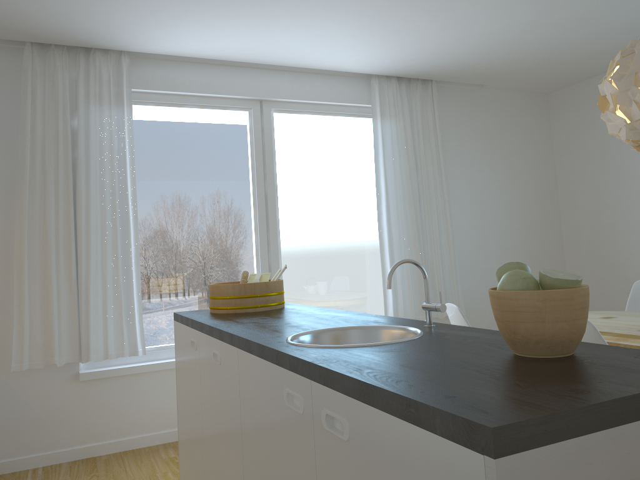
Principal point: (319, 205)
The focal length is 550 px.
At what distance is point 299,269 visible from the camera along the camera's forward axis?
441cm

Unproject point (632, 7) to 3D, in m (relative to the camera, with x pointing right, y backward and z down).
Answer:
(2.07, -3.65, -1.31)

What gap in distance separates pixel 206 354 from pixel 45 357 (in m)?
1.78

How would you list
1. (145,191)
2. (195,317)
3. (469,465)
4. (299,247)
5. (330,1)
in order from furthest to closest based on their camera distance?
(299,247)
(145,191)
(330,1)
(195,317)
(469,465)

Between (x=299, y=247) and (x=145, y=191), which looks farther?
(x=299, y=247)

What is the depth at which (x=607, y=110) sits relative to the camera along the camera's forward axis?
9.05 feet

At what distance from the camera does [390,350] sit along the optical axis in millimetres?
1340

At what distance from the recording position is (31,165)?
3.57 m

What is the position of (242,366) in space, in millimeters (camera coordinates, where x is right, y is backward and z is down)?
(-247, -1759, 513)

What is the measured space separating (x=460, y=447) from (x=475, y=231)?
4.46m

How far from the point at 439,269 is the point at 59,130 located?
312cm

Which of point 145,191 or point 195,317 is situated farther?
point 145,191

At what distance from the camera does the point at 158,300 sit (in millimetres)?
3939

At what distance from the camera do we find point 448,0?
3.39 meters

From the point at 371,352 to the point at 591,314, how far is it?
2.71 m

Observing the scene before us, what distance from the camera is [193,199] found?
4.12 meters

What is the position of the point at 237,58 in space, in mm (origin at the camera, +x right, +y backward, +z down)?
(-618, -4125, -1094)

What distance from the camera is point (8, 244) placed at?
351cm

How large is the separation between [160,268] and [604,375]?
343 centimetres

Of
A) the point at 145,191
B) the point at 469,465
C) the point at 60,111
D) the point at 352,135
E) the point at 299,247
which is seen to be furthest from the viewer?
the point at 352,135

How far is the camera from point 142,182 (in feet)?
13.1

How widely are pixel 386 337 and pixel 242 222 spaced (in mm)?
2635

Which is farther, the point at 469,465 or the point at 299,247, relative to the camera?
the point at 299,247
